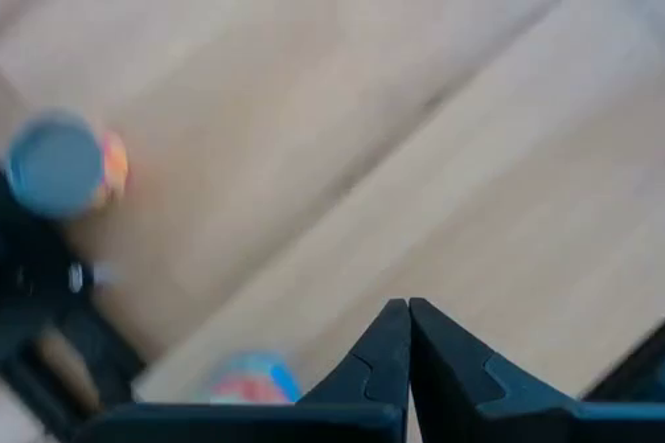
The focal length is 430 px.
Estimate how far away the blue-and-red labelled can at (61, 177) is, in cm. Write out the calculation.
True span ≈ 6.9 cm
Edges: (44, 216), (87, 123)
Span in the image = √((87 - 44)² + (216 - 123)²) = 102 px
Distance from the camera = focal length · true span / span in the image = 430 · 6.9 / 102 = 29.1 cm
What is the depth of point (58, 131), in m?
0.284
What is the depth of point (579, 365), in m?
0.271
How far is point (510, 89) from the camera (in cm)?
27.1
